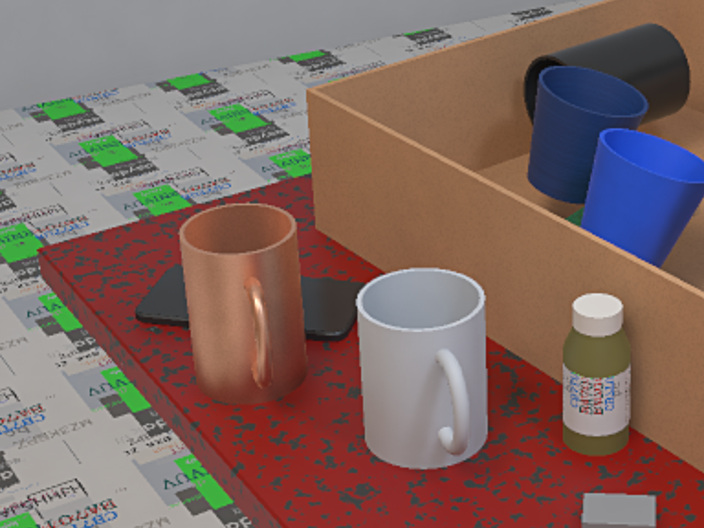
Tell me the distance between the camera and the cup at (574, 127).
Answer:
I'd say 1211 millimetres.
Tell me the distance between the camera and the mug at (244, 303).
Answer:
I'd say 1056 millimetres.
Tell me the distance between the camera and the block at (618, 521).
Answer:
I'd say 929 millimetres.
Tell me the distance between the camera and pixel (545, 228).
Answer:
I'd say 1053 millimetres.
